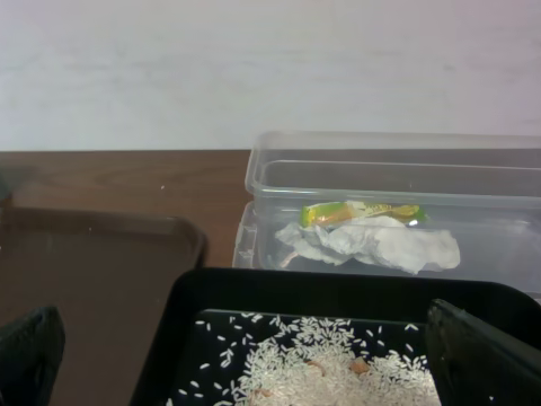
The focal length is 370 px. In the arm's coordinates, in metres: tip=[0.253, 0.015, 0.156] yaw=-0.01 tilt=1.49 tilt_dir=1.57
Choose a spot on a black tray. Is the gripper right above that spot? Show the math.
Black tray: pixel (214, 293)
Where the gripper would land: below the picture
Error right in the picture: about -0.027 m
Error up in the picture: about 0.168 m
Picture right, in the arm's axes = (cos(yaw), sin(yaw)) = (cos(-0.01), sin(-0.01)) = (1.000, -0.010)
Picture up, in the arm's axes = (-sin(yaw), cos(yaw)) = (0.010, 1.000)
Move = error right * picture right + error up * picture up = -0.027 * (1.000, -0.010) + 0.168 * (0.010, 1.000) = (-0.025, 0.168) m
Target = tip + move = (0.253, 0.015) + (-0.025, 0.168) = (0.228, 0.183) m
Length of the move = sqrt((-0.025)^2 + 0.168^2) = 0.170 m
Lined up (within 0.02 m)? 0.170 >= 0.02, so no
